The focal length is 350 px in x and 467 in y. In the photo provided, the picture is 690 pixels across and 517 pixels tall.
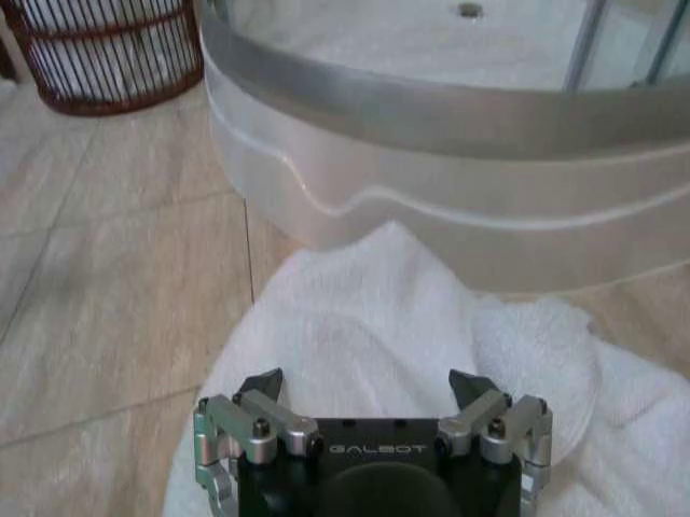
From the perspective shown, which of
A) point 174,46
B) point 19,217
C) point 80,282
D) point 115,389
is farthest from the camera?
point 174,46

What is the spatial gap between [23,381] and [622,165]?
74.0 cm

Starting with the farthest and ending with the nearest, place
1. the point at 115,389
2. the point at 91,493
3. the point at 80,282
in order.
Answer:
1. the point at 80,282
2. the point at 115,389
3. the point at 91,493

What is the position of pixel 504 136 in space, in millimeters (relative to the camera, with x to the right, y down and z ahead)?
(167, -110, 395)

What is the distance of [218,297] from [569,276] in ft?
1.585

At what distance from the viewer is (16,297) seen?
0.495 meters

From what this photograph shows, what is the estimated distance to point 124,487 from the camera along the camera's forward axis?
0.338m

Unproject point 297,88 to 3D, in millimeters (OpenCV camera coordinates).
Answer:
(-74, -171, 448)

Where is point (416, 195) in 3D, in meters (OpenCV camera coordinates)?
(0.077, -0.066, 0.435)

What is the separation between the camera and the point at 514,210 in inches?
16.98

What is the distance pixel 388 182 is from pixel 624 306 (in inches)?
13.58

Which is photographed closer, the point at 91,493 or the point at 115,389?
the point at 91,493

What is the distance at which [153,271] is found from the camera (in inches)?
20.40

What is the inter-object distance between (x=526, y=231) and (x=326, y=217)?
25.8 centimetres

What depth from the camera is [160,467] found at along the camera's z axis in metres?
0.347

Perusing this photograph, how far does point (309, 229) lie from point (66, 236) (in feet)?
1.386

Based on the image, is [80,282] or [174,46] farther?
[174,46]

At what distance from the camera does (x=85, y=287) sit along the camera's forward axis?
1.651 ft

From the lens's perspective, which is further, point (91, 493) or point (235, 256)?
point (235, 256)

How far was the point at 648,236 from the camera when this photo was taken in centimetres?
48.4

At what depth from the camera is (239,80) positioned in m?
0.507

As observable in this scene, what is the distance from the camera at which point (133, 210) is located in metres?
0.613

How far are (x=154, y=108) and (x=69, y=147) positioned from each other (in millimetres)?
186
